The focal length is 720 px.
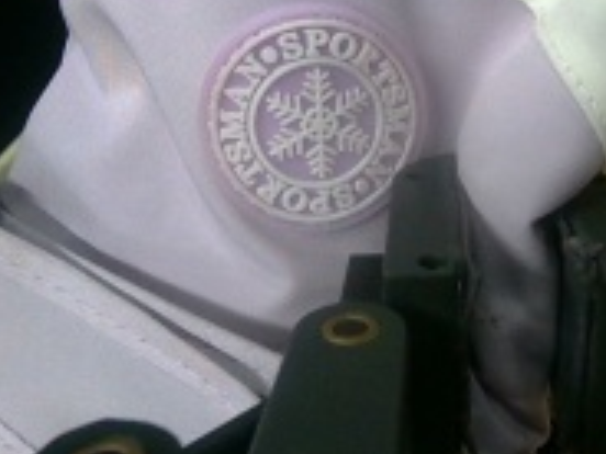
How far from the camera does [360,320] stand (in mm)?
73

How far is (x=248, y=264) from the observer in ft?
0.329

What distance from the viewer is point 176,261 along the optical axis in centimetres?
10.4

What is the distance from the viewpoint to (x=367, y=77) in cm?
9.1

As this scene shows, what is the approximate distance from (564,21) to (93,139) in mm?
66

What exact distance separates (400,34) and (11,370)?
6.6cm

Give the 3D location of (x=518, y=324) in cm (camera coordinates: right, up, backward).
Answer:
(2.8, -1.2, -8.9)

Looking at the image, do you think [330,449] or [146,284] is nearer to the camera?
[330,449]

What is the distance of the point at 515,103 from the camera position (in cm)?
8.4

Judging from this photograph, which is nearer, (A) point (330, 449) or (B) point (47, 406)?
(A) point (330, 449)

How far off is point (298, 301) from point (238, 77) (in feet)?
0.101

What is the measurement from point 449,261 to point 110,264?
54 millimetres

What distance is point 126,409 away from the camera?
9.6 centimetres

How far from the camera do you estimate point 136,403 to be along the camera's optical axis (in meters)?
0.096

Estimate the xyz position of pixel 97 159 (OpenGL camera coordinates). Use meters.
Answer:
(-0.028, 0.010, -0.106)

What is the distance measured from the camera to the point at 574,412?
0.078m

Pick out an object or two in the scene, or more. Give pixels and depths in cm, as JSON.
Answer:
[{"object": "snowflake badge", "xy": [314, 123], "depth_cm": 9.4}]

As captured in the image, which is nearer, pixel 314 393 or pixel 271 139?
pixel 314 393
